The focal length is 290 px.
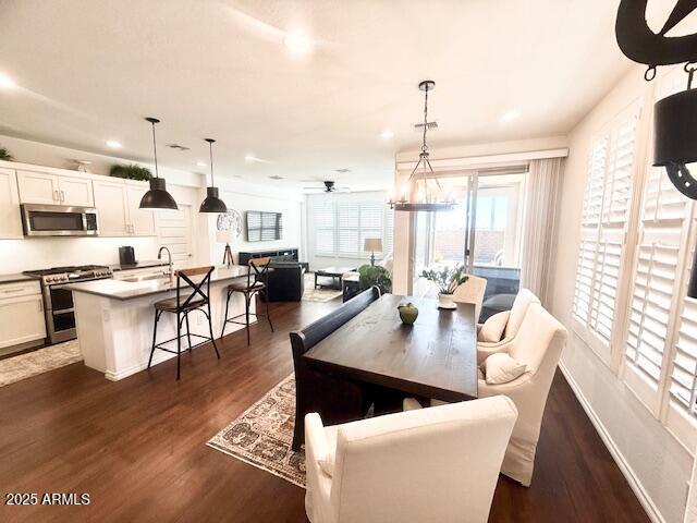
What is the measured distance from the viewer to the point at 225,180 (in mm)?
6867

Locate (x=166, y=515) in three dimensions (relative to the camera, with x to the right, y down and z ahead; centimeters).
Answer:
(-100, 139, 161)

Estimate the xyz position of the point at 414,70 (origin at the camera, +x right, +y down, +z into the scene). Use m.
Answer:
(0.49, -1.43, 2.20)

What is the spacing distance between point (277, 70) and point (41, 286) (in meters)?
4.04

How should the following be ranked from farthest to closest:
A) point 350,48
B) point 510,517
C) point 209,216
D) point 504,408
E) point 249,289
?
point 209,216 → point 249,289 → point 350,48 → point 510,517 → point 504,408

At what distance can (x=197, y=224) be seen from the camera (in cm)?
648

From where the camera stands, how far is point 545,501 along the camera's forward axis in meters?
1.70

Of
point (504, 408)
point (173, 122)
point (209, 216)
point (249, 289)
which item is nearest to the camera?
point (504, 408)

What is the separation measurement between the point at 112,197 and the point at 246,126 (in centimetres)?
286

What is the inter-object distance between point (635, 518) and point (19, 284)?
598cm

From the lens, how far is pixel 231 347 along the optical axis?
3811mm

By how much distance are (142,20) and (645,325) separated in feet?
11.2

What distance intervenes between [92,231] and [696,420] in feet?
20.5

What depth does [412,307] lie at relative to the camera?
7.88 feet

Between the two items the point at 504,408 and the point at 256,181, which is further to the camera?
the point at 256,181

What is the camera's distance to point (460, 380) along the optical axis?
1.52 metres

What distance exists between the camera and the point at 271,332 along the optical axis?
4.31m

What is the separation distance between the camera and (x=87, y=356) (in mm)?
3236

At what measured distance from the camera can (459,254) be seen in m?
4.55

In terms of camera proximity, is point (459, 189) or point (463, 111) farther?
point (459, 189)

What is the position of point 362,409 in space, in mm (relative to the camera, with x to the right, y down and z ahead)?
(89, 961, 1915)

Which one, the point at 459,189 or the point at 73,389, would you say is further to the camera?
the point at 459,189

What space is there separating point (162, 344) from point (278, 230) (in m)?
5.45
